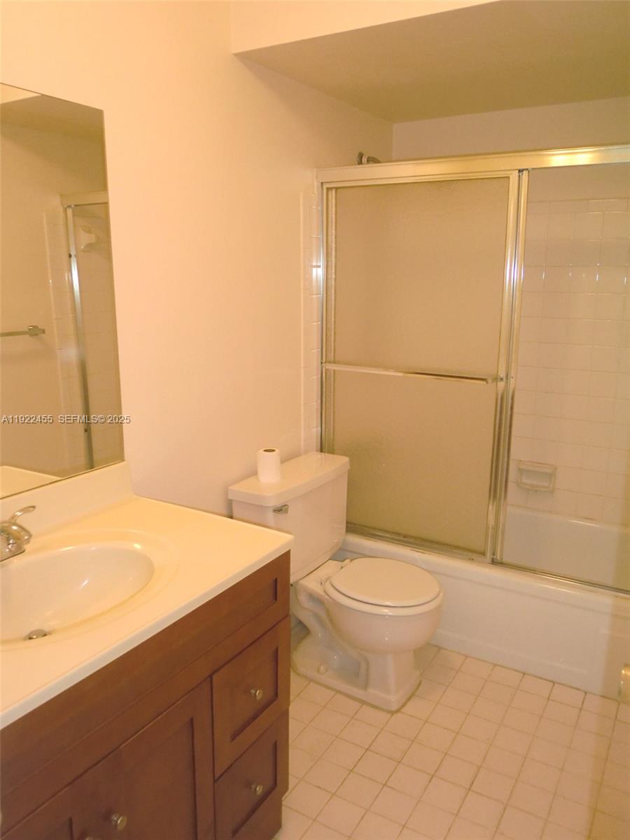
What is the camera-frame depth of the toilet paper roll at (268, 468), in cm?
225.7
